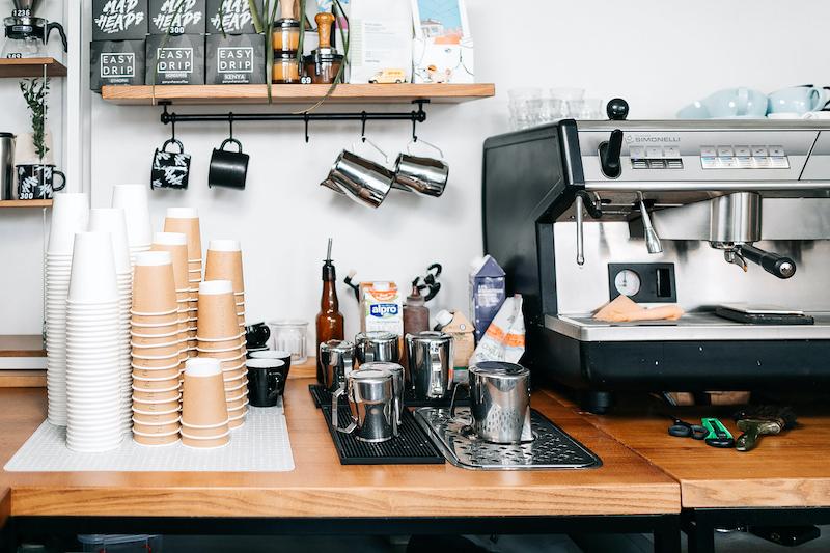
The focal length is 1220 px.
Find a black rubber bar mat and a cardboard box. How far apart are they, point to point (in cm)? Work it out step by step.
Black rubber bar mat: pixel (408, 398), depth ≈ 213.6 cm
Cardboard box: pixel (486, 294), depth ≈ 226.7 cm
Difference in the image plane ≈ 23.2 cm
Depth difference = 226.7 - 213.6 = 13.1 cm
Total distance = √(difference in the image plane² + depth difference²) = √(23.2² + 13.1²) = 26.6 cm
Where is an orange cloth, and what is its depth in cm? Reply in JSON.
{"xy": [635, 311], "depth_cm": 202.8}
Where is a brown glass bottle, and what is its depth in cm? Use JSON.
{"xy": [328, 312], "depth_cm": 232.2}
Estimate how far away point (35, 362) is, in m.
2.214
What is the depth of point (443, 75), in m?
2.282
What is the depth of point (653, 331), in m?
1.945
